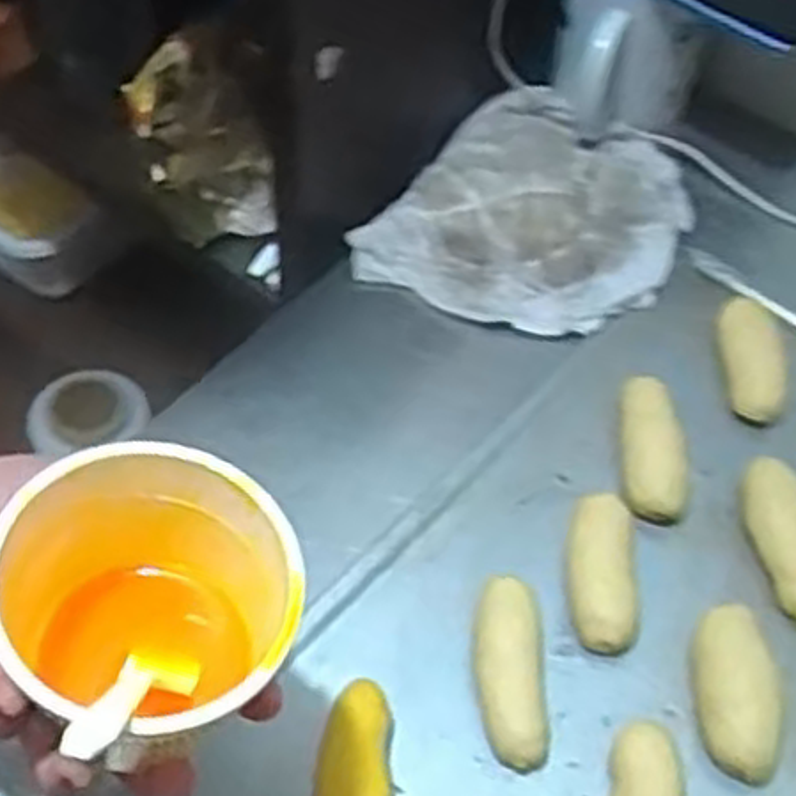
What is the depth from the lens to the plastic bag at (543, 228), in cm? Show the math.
Edges: (422, 169), (662, 288)
Actual size across the view: about 14.7 cm
Apparent size = sqrt((662 - 422)^2 + (288 - 169)^2) = 268 px
Focal length: about 1230 px
Depth = focal length * actual size / apparent size = 1230 * 14.7 / 268 = 67.5 cm
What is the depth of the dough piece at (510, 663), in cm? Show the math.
Edges: (501, 576), (515, 771)
Actual size across the view: about 8.3 cm
Apparent size = sqrt((515 - 501)^2 + (771 - 576)^2) = 196 px
Depth = focal length * actual size / apparent size = 1230 * 8.3 / 196 = 52.1 cm
